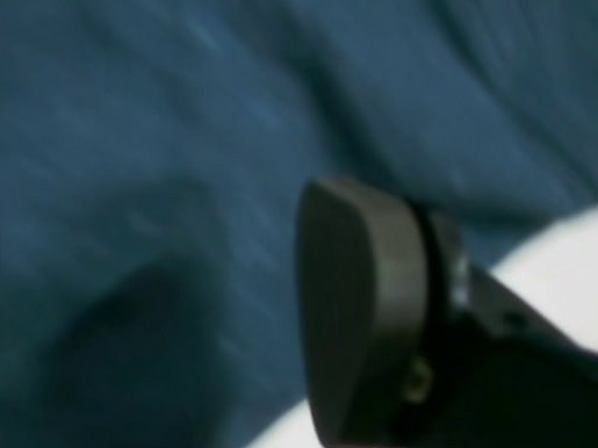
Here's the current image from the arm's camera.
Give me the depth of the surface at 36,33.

approx. 14 cm

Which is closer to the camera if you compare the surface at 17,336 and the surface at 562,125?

the surface at 17,336

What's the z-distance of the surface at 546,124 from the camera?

approx. 19 cm

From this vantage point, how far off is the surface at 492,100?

approx. 18 cm

